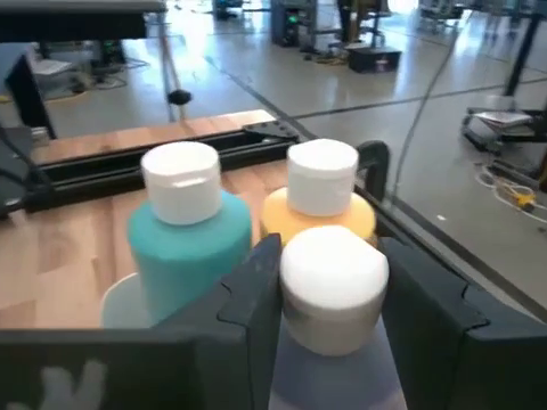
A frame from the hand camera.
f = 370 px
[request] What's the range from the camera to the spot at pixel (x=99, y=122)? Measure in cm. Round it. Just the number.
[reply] 284
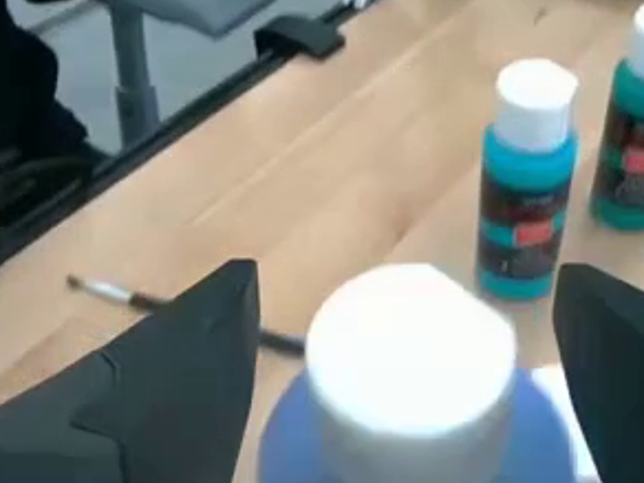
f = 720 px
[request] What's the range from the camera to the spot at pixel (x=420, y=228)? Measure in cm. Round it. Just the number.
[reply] 34
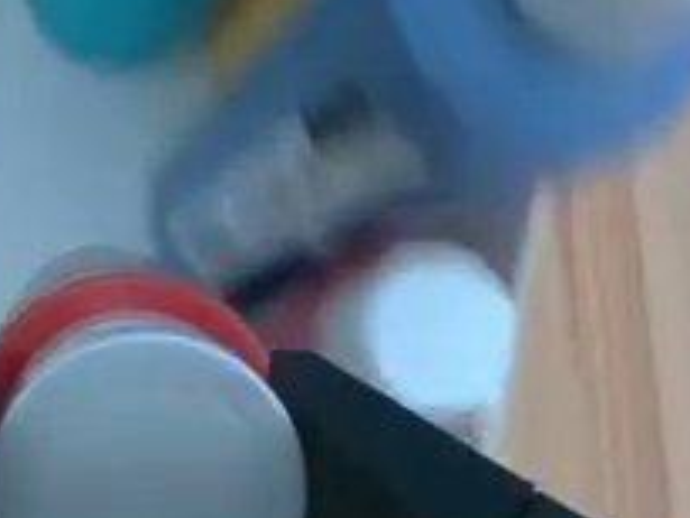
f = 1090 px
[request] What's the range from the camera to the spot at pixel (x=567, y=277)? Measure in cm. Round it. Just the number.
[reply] 32
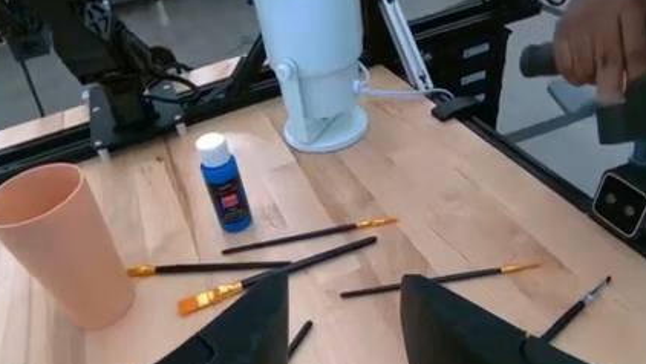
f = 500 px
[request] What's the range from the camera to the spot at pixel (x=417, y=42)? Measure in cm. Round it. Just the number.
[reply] 76
